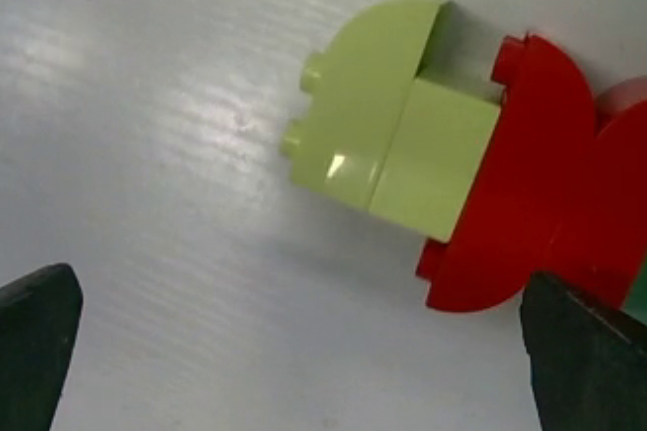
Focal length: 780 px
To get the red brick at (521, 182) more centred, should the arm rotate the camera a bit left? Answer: No
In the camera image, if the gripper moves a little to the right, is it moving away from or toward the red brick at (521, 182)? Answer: Toward
